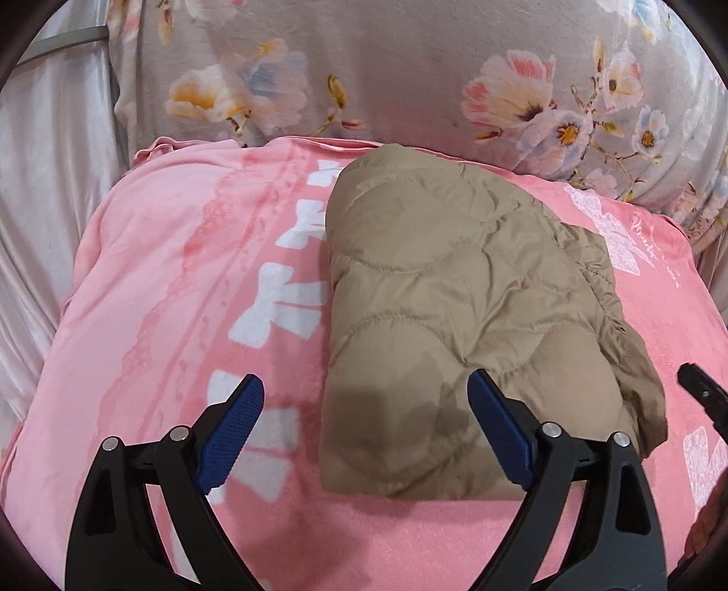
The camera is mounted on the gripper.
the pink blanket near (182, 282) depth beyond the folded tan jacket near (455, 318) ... 158 mm
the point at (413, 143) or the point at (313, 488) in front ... The point at (313, 488)
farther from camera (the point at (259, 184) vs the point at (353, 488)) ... The point at (259, 184)
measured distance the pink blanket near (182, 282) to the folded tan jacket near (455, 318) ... 329 mm
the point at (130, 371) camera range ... 213 mm
